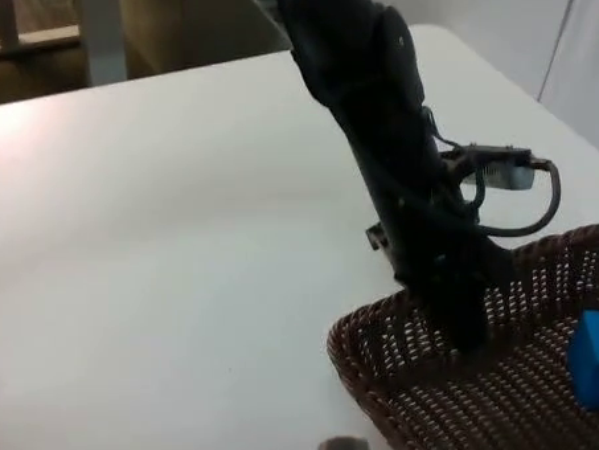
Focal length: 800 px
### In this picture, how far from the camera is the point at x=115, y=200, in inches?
30.8 inches

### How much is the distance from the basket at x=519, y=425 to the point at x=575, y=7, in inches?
19.7 inches

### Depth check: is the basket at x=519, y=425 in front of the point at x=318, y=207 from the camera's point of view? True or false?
true

